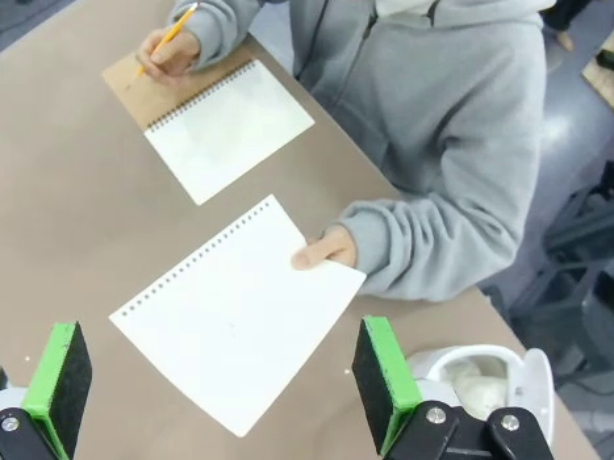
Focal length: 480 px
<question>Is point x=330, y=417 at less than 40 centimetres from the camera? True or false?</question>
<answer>False.</answer>
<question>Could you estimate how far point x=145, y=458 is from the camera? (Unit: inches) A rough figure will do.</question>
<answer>21 inches.</answer>
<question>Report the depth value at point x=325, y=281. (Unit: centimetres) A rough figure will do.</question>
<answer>49 centimetres.</answer>
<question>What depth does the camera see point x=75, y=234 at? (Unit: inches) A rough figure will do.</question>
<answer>24 inches.</answer>
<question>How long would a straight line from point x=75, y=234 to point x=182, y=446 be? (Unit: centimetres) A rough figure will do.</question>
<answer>32 centimetres.</answer>
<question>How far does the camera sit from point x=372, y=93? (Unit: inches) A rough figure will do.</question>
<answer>26 inches.</answer>
